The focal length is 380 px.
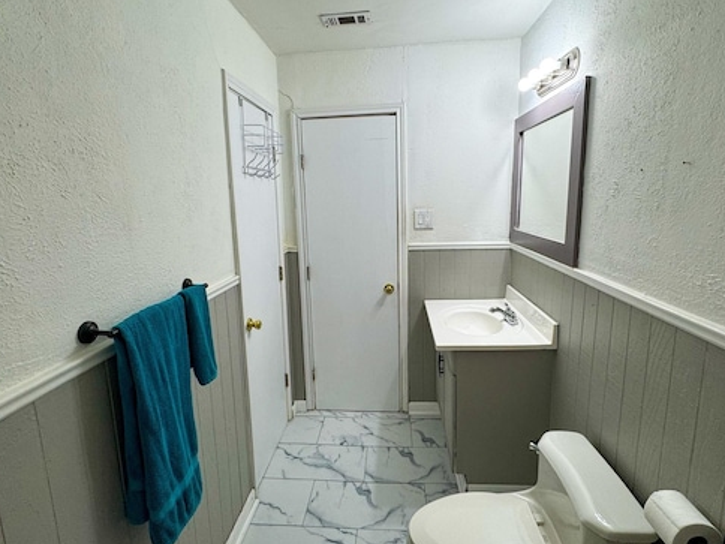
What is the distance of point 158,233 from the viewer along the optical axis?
1.16 metres

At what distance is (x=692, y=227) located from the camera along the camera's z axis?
2.96 feet

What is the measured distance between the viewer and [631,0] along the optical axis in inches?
44.4

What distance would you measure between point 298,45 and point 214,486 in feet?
7.38

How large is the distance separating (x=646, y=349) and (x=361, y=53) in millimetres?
2107

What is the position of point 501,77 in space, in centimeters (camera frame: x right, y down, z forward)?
(81, -114, 221)

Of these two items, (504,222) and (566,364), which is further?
(504,222)

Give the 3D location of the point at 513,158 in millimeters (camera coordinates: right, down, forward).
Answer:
(901, -683, 2270)

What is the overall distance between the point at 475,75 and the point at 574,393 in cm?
179

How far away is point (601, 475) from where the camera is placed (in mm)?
1166

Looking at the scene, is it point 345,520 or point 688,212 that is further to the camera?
point 345,520

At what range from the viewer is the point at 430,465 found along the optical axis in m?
2.17

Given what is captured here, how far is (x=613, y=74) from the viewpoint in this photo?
1.23 m

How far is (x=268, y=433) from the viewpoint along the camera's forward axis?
2222 millimetres

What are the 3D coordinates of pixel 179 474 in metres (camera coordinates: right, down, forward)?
(-0.50, 0.55, 1.07)

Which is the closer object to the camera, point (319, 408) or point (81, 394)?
point (81, 394)

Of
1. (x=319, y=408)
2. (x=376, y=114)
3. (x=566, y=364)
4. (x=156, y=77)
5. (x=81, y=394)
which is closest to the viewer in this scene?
(x=81, y=394)

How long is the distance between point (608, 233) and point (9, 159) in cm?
158

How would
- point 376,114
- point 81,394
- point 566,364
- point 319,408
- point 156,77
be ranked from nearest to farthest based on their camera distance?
1. point 81,394
2. point 156,77
3. point 566,364
4. point 376,114
5. point 319,408

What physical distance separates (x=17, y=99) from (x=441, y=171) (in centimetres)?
202

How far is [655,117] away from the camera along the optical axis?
3.37 feet

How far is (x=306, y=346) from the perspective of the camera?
2638mm

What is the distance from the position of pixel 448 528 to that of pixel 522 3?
215 centimetres
